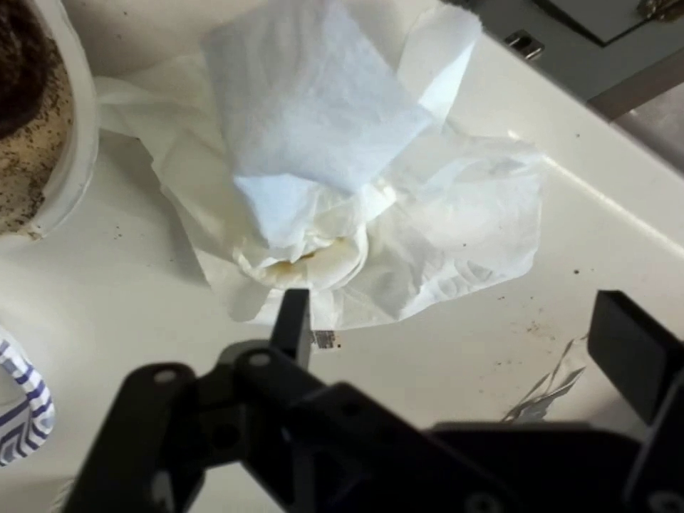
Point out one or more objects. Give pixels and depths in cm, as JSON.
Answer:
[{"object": "paper towel", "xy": [326, 121], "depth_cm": 17.4}]

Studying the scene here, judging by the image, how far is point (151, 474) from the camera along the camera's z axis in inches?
3.25

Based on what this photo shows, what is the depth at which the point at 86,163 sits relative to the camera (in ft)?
0.71

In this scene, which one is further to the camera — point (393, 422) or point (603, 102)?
point (603, 102)

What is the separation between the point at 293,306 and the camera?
14.4 centimetres

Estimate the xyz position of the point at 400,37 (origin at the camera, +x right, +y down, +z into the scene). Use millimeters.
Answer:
(28, -103, 245)

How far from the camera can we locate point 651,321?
134 millimetres

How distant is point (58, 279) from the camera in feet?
1.08

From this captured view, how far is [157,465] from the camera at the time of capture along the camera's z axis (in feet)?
0.28

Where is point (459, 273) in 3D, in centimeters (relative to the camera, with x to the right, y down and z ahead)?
(6.3, 0.9, 28.0)

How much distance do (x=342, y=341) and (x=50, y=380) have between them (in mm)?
213

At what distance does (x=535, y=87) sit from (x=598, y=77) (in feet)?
0.29

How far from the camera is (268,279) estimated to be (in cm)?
26.2

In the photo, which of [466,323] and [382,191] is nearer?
[382,191]

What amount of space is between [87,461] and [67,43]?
0.16m

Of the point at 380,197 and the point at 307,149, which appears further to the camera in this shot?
the point at 380,197

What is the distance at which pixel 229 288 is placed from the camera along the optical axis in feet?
0.94

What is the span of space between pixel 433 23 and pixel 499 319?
19.4 cm
